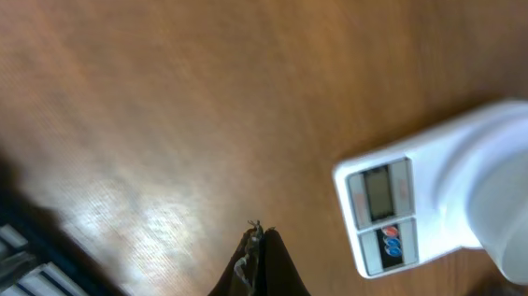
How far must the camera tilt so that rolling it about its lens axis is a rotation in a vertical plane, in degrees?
Roughly 60°.
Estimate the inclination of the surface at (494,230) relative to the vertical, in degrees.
Roughly 13°.
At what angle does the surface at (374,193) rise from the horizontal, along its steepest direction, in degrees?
Roughly 7°.
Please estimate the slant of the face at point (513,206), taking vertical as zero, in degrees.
Roughly 9°.
